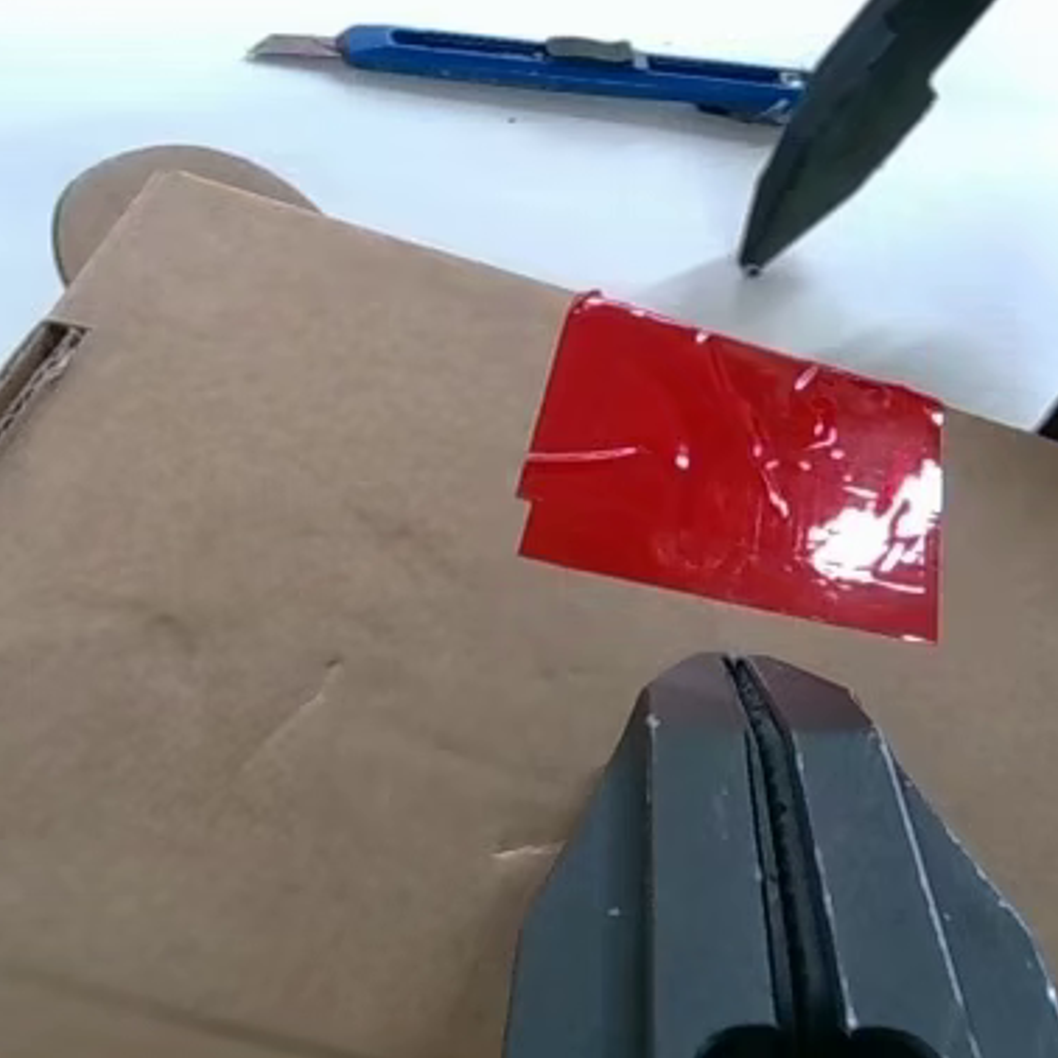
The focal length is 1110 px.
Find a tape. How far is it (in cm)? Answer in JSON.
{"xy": [734, 468], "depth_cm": 13.0}
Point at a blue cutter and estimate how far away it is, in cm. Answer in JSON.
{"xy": [544, 62], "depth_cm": 25.4}
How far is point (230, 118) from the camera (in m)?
0.229
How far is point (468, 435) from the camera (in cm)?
12.1
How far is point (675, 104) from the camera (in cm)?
26.3
